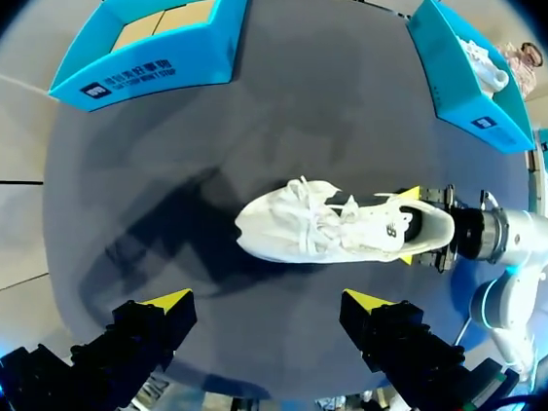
<question>What depth would a depth sensor at the camera report for pixel column 291, row 362 (cm)?</question>
<answer>about 30.7 cm</answer>
<question>How far away from the viewer does pixel column 350, row 207 sit (cm)?</question>
<answer>about 22.2 cm</answer>
<question>Range to pixel column 217, row 222 (cm)?</question>
<answer>about 30.3 cm</answer>
<question>Depth of pixel column 186, row 371 from the viewer (cm)?</question>
<answer>about 30.9 cm</answer>
<question>How distant is pixel column 291, row 362 from pixel column 186, row 371 (cm)?</question>
<answer>about 23.3 cm</answer>
<question>depth of pixel column 290, row 173
[cm]</question>
<answer>about 30.1 cm</answer>
<question>Please tell me the depth of pixel column 388, row 102 as seen from the camera. [cm]</question>
<answer>about 29.8 cm</answer>
